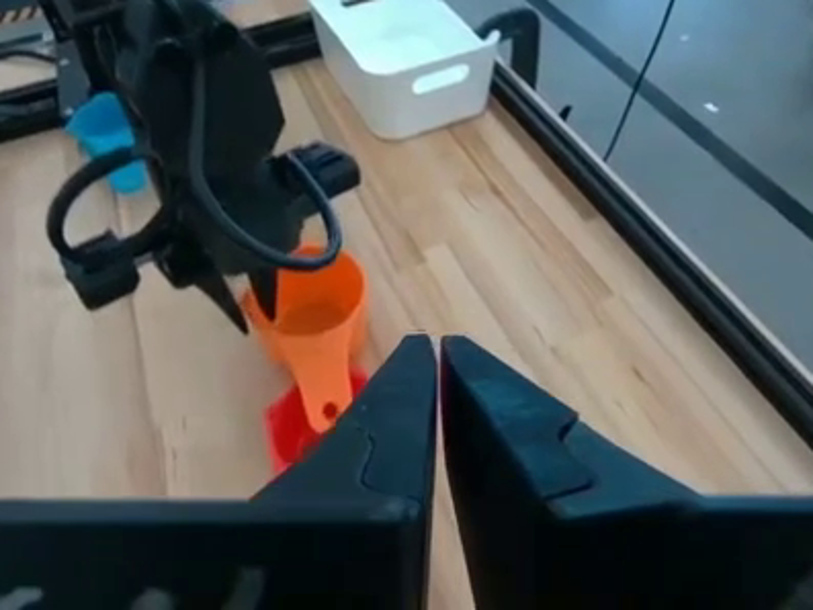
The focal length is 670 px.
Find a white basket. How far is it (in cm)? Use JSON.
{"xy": [429, 95], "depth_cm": 62.3}
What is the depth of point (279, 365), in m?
0.480
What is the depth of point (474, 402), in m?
0.081
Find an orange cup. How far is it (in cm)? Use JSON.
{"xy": [318, 346], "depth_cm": 42.6}
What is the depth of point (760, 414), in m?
0.428
